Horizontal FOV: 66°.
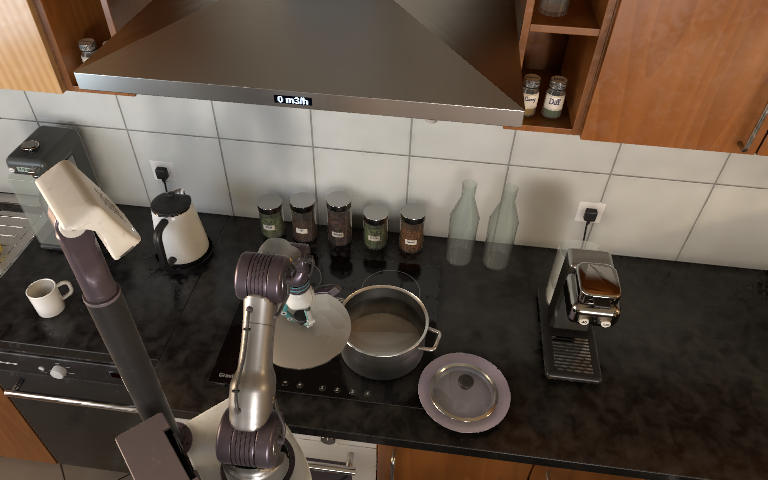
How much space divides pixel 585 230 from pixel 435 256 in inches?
19.06

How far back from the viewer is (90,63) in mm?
1083

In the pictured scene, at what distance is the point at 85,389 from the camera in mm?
1799

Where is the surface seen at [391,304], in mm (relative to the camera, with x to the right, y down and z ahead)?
(22, 187, 1696)

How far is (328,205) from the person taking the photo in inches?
72.68

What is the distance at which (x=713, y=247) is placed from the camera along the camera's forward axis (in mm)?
1872

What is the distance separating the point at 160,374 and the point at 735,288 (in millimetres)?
1741

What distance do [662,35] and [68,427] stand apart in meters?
2.09

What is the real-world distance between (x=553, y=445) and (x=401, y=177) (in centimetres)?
88.5

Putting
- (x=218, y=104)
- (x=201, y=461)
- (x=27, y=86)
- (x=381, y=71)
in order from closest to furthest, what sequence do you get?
(x=381, y=71)
(x=201, y=461)
(x=27, y=86)
(x=218, y=104)

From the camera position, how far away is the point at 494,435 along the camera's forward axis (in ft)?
4.79

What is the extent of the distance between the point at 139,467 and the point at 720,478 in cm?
129.0

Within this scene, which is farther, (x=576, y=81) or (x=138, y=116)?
(x=138, y=116)

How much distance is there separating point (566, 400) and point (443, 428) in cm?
34.0

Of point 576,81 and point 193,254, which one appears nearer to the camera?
point 576,81

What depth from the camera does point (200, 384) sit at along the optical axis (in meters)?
1.55

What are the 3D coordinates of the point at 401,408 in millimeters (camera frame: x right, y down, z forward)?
(45, 434, 1510)

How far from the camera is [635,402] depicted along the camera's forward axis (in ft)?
5.05

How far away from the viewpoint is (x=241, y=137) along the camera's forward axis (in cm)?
181.6

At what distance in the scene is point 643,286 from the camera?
1846 millimetres

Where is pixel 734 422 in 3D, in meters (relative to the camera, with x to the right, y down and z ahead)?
(0.898, 0.468, 1.502)

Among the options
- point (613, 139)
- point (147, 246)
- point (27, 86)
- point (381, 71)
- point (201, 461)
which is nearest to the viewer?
point (381, 71)

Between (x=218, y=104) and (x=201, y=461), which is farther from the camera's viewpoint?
(x=218, y=104)
